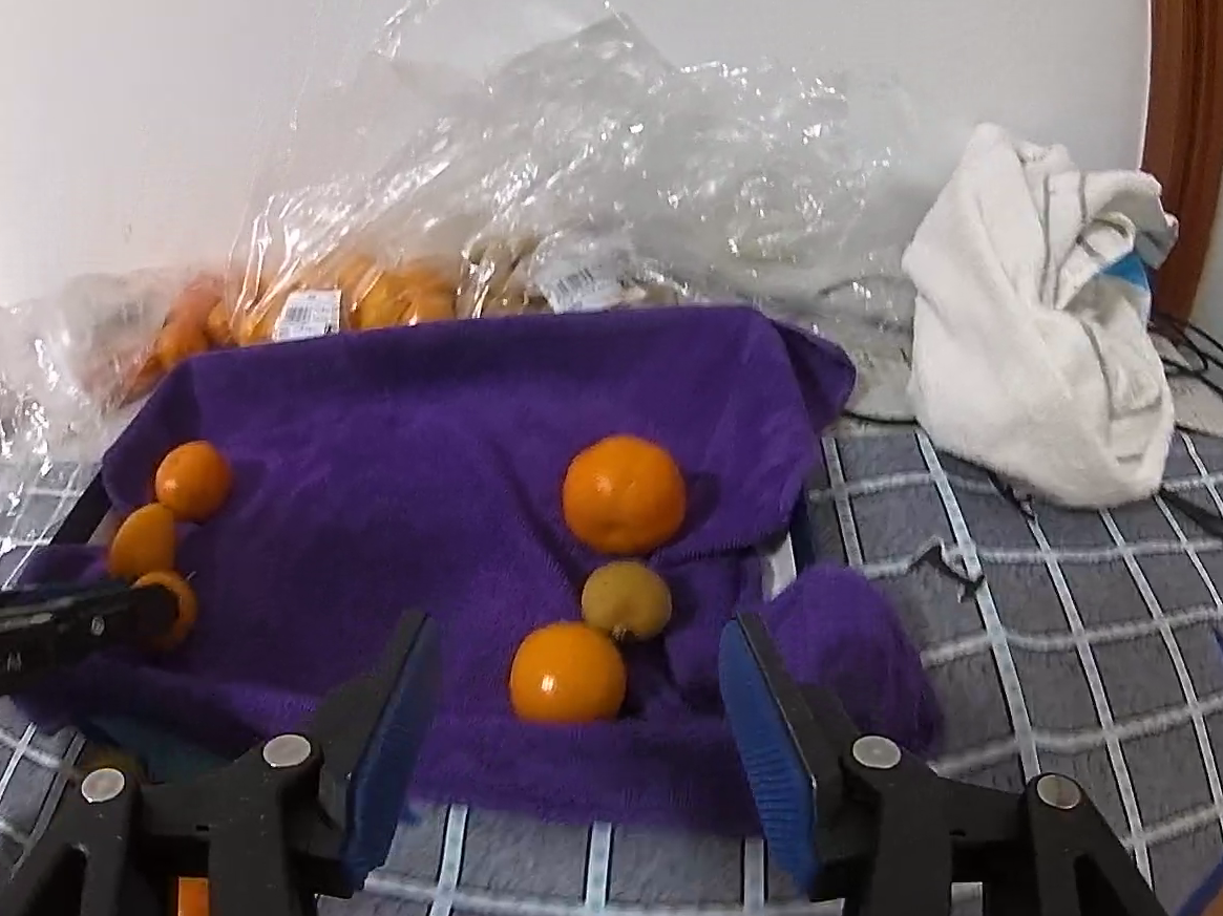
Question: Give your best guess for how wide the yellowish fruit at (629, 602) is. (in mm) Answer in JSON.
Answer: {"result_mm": 27}

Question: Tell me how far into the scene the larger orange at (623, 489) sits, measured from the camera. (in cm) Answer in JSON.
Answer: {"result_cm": 21.0}

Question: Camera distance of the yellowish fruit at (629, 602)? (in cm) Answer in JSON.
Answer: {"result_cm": 19.1}

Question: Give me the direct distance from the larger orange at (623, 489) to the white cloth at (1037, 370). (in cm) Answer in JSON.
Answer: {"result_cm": 16.1}

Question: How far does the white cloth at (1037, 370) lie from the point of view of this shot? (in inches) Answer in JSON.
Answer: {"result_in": 7.6}

